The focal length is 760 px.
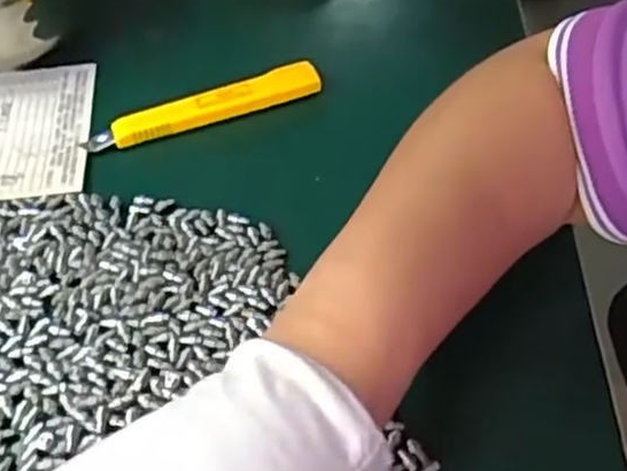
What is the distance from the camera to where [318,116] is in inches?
16.85

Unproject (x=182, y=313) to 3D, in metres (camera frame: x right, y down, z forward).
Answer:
(-0.056, 0.033, 0.337)

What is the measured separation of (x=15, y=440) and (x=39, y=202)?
0.398 ft

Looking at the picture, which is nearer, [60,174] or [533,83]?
[533,83]

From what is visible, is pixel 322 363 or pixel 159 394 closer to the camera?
pixel 322 363

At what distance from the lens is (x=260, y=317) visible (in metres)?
0.333

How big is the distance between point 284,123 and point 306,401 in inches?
9.86

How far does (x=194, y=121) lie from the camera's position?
1.348 feet

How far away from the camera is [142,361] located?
1.057 feet

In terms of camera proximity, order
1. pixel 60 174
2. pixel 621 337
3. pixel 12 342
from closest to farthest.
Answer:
pixel 12 342
pixel 60 174
pixel 621 337

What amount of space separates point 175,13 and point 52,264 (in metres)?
0.205

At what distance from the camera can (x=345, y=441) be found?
19.3 cm

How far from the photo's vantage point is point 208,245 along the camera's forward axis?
36.0 centimetres

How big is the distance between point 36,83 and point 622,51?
0.323 metres

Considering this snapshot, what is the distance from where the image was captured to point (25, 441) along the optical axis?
30.6 cm

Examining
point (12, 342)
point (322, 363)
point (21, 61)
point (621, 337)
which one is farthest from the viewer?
point (621, 337)

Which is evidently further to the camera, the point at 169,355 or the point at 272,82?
the point at 272,82

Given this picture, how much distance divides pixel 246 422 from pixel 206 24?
0.355 meters

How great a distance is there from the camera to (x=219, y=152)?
41.2cm

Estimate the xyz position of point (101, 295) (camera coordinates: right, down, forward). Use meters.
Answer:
(-0.092, 0.026, 0.346)

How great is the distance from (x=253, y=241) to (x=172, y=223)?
4.1cm

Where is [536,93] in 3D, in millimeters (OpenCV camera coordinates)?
(92, -58, 305)

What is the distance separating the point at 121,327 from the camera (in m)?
0.334
